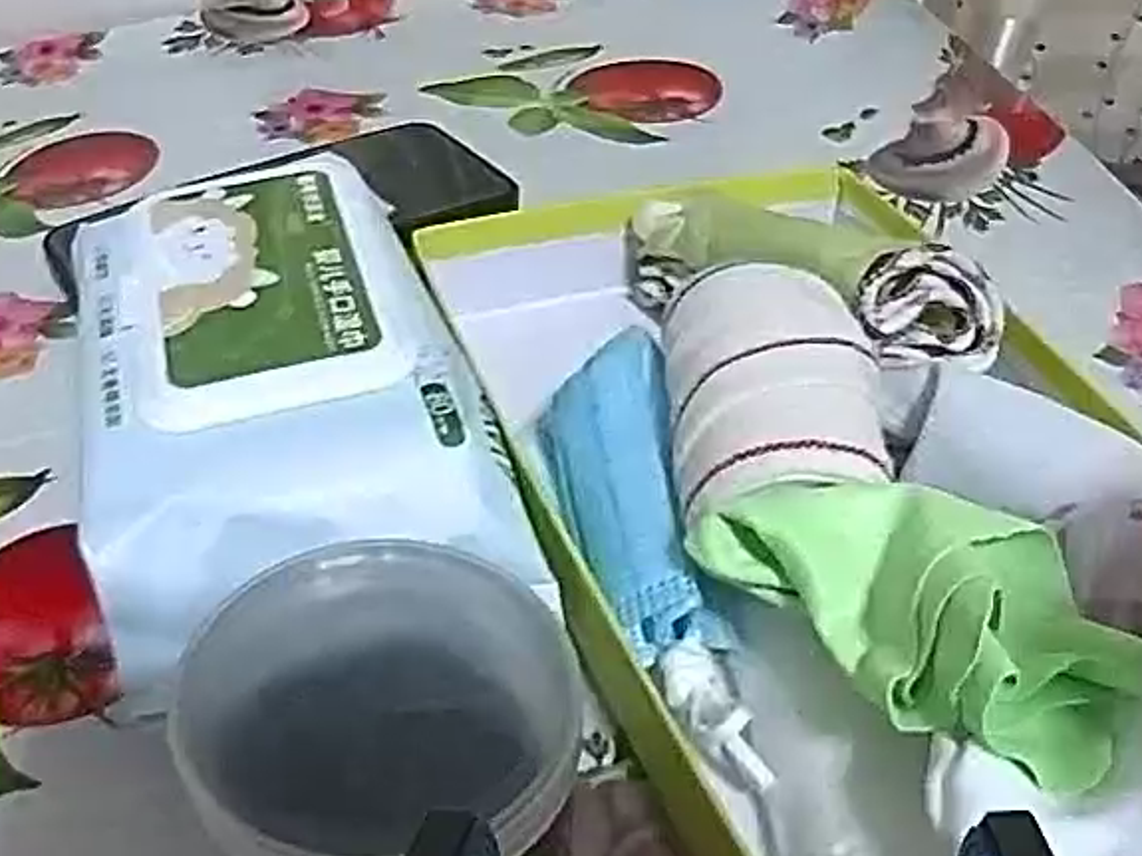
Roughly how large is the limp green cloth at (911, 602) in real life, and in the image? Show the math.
Actual span ≈ 9.0 cm
Endpoints: (708, 516), (1141, 700)
Apparent span = √((1141 − 708)² + (700 − 516)²) = 470 px
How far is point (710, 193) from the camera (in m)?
0.367
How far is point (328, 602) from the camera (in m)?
0.208
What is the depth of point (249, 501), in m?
0.229
